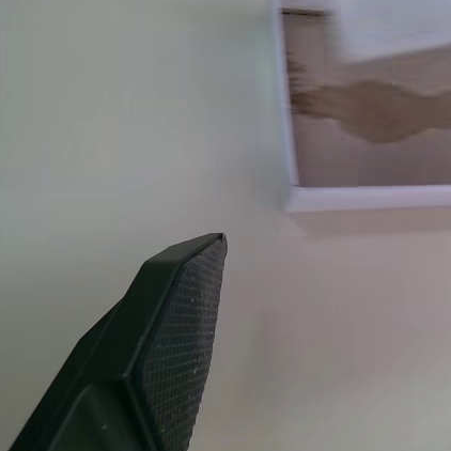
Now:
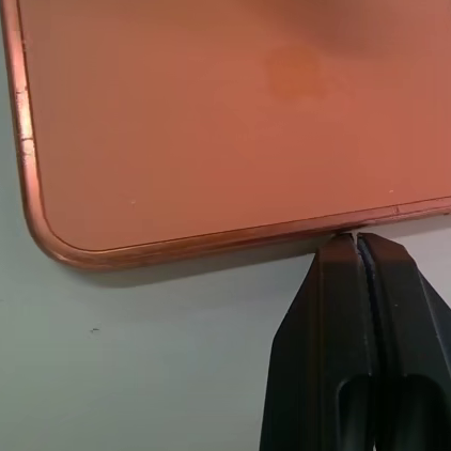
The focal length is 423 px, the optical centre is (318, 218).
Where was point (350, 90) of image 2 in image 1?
out of view
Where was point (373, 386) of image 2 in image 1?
on the gripper
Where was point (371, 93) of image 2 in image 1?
out of view
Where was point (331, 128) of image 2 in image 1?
out of view
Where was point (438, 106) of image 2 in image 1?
out of view
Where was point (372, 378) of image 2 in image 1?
on the gripper
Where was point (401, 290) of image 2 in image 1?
on the gripper
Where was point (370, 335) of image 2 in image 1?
on the gripper
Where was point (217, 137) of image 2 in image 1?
out of view
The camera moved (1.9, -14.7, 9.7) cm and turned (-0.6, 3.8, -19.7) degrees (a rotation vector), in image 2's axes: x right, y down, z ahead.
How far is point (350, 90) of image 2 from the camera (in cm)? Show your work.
Same point in image 1: out of view, so can't triangulate
Estimated depth ≈ 10.2 cm
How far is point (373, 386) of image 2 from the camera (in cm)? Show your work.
Same point in image 1: it moves with the camera, so can't triangulate
Estimated depth ≈ 5.8 cm
